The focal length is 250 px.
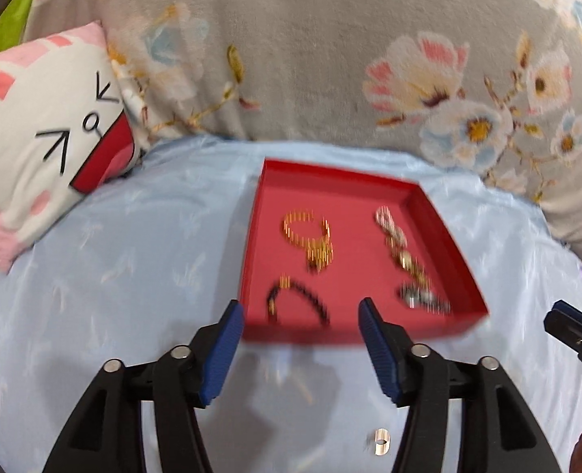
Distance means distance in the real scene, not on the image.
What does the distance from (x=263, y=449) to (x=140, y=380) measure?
0.423 ft

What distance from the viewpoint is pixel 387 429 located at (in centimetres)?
14.6

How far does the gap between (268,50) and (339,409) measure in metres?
0.463

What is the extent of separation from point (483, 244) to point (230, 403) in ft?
1.400

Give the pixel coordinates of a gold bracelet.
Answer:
(306, 233)

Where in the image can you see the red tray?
(258, 226)

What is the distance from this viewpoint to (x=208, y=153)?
0.385m

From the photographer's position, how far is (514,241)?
1.115 feet

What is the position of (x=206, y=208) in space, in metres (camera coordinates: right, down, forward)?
(-0.111, -0.037, 0.315)

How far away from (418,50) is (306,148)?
0.895 ft

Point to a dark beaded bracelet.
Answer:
(299,303)

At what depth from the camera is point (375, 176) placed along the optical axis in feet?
1.145

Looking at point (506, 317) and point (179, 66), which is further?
point (179, 66)

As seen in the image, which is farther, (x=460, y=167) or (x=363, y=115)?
(x=460, y=167)

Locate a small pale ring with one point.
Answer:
(380,448)

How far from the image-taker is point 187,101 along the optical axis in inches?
15.20

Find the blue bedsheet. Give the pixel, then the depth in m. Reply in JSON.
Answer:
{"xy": [117, 278], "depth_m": 0.215}

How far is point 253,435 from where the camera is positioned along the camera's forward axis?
0.138 meters

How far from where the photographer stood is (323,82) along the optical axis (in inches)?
14.11

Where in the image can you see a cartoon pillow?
(43, 145)

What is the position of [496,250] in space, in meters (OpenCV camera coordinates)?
(0.354, 0.024, 0.324)

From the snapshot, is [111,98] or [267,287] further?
[111,98]

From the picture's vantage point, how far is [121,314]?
18.8 centimetres
